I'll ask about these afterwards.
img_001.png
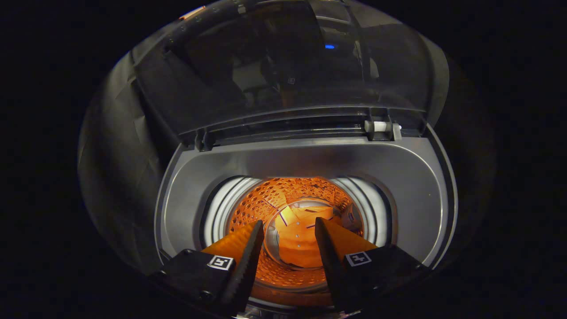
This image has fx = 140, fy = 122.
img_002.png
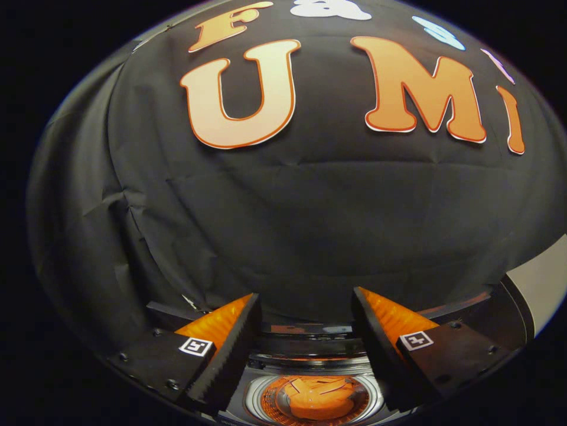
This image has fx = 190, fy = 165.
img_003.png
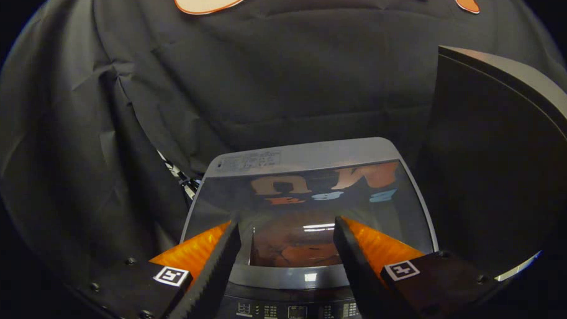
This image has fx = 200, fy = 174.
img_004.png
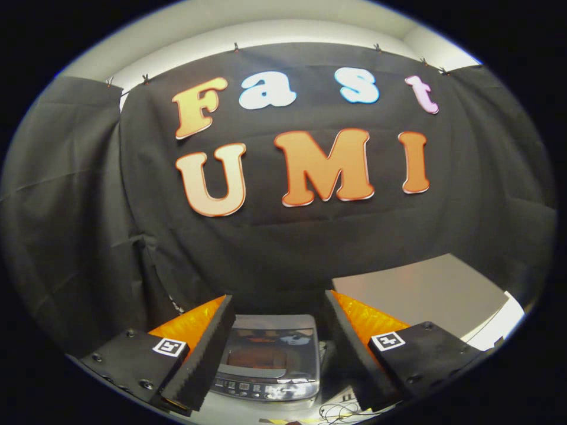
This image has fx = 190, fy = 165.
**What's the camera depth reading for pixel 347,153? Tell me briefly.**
Maybe 0.671 metres.

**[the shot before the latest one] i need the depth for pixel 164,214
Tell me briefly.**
About 0.697 metres from the camera.

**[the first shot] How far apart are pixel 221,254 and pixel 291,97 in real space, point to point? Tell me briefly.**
Around 0.174 metres.

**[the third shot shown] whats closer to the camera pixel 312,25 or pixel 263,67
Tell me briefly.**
pixel 312,25

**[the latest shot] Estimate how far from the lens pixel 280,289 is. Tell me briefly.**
The depth is 0.809 metres.

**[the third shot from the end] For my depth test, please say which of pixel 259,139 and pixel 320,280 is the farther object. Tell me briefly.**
Pixel 320,280, I'd say.

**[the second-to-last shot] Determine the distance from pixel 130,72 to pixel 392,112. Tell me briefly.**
I'd say 0.919 metres.

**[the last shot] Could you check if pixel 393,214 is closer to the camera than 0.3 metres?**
No

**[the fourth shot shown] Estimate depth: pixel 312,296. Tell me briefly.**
The depth is 0.806 metres.

